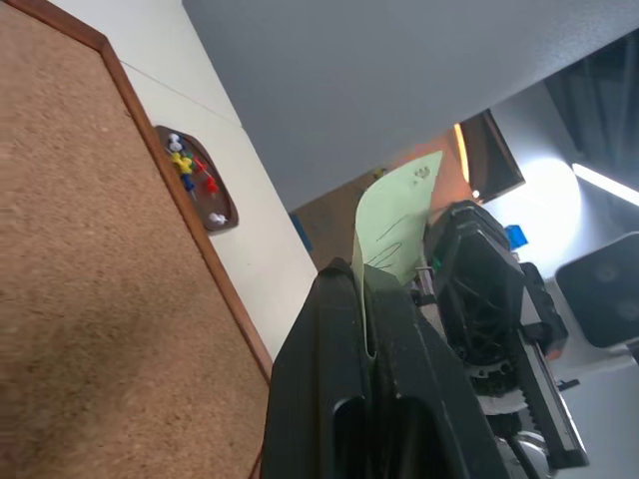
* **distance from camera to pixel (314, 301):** 7.7 centimeters
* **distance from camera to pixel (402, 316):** 7.1 centimeters
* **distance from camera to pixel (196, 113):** 41.6 centimeters
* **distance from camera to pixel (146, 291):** 18.3 centimeters
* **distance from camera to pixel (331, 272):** 8.5 centimeters
